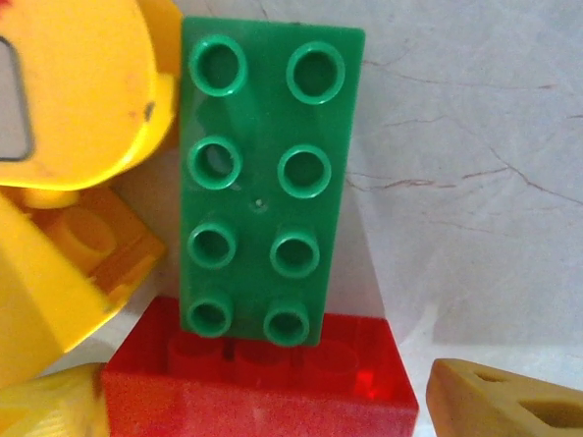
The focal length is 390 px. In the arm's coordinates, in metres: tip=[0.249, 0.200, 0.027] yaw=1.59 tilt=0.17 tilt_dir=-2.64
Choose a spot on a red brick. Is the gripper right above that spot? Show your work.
Red brick: pixel (259, 398)
Going straight down, the gripper lands at: (270, 382)
Gap right in the image: about -0.001 m
Gap up in the image: about 0.009 m (measured in the arm's xy plane; from this camera angle, the point appears below the landing spot)
Image right, in the arm's axes = (cos(yaw), sin(yaw)) = (cos(1.59), sin(1.59)) = (-0.019, 1.000)
Image up, in the arm's axes = (-sin(yaw), cos(yaw)) = (-1.000, -0.019)
Move = gap right * image right + gap up * image up = -0.001 * (-0.019, 1.000) + 0.009 * (-1.000, -0.019) = (-0.009, -0.001) m
New position = tip + move = (0.249, 0.200) + (-0.009, -0.001) = (0.240, 0.199) m
Distance to move = sqrt((-0.009)^2 + (-0.001)^2) = 0.009 m
Lined up (within 0.02 m)? 0.009 < 0.02, so yes
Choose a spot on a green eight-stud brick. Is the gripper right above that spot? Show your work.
Green eight-stud brick: pixel (264, 177)
Going straight down, the gripper lands at: (270, 382)
Gap right in the image: about 0.000 m
Gap up in the image: about 0.050 m
Image right, in the arm's axes = (cos(yaw), sin(yaw)) = (cos(1.59), sin(1.59)) = (-0.019, 1.000)
Image up, in the arm's axes = (-sin(yaw), cos(yaw)) = (-1.000, -0.019)
Move = gap right * image right + gap up * image up = 0.000 * (-0.019, 1.000) + 0.050 * (-1.000, -0.019) = (-0.050, -0.001) m
New position = tip + move = (0.249, 0.200) + (-0.050, -0.001) = (0.199, 0.199) m
Distance to move = sqrt((-0.050)^2 + (-0.001)^2) = 0.050 m
Lined up (within 0.02 m)? 0.050 >= 0.02, so no
